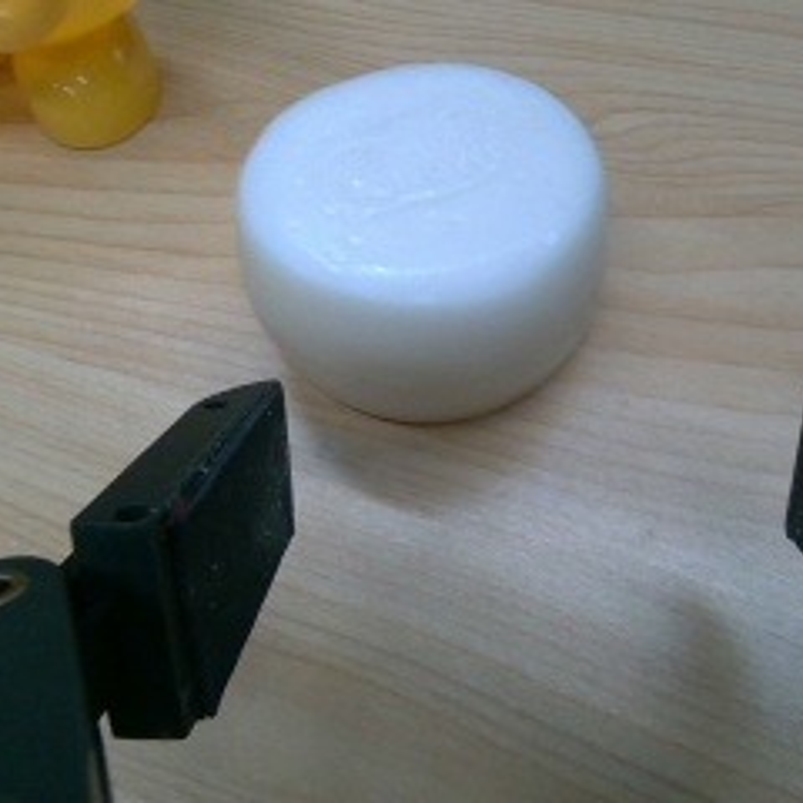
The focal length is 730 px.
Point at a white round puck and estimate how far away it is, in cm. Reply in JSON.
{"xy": [426, 259], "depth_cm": 11.2}
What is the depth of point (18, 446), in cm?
13.6
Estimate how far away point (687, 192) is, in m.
0.170
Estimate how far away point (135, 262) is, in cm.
16.0
